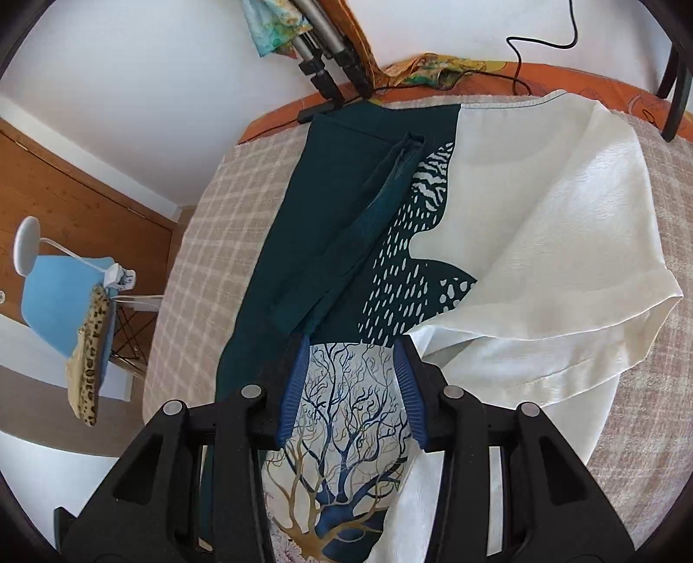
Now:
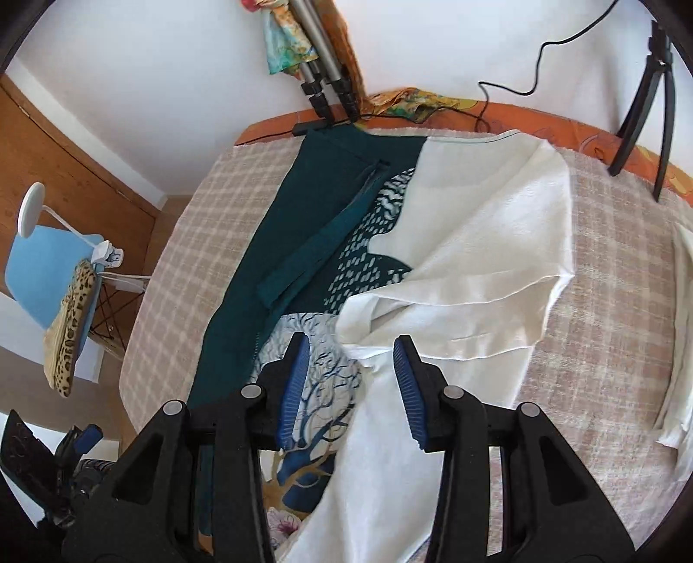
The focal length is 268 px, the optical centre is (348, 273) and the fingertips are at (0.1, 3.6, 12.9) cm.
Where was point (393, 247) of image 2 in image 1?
[442, 249]
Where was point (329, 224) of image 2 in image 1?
[355, 222]
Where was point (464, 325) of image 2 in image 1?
[558, 354]
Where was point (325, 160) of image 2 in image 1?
[340, 145]
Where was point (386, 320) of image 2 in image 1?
[448, 357]
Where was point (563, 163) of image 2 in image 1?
[628, 126]
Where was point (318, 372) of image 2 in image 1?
[358, 419]
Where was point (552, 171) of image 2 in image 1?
[619, 136]
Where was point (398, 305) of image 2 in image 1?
[468, 338]
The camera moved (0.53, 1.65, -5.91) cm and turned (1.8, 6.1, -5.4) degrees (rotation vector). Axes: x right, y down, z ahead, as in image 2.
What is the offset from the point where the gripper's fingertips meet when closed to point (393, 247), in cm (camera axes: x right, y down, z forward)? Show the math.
Match in image 1: (442, 249)
Lens distortion: too large to triangulate
Estimated depth: about 23.1 cm
Right of the camera = (x - centre x) * depth / focal length = (393 - 348) * 23.1 / 268 = 3.9 cm
Down from the camera = (y - centre y) * depth / focal length = (247 - 273) * 23.1 / 268 = -2.2 cm
Offset = (right, down, depth) - fingertips = (3.9, -2.2, 23.1) - (0.1, 3.6, 12.9) = (3.8, -5.8, 10.2) cm
Between the fingers? no
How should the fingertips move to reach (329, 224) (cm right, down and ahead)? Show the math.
Match in image 1: (355, 222)
Lens distortion: small
Corrected for the turn = (355, 222) rotated by (-1.8, -6.1, 5.4) degrees = (331, 230)
Disparity in y = 230 - 224 = 6 px, too small to triangulate
Estimated depth: about 25.0 cm
Right of the camera = (x - centre x) * depth / focal length = (329 - 348) * 25.0 / 268 = -1.8 cm
Down from the camera = (y - centre y) * depth / focal length = (224 - 273) * 25.0 / 268 = -4.6 cm
Offset = (right, down, depth) - fingertips = (-1.8, -4.6, 25.0) - (0.1, 3.6, 12.9) = (-1.9, -8.2, 12.1) cm
Between the fingers? no
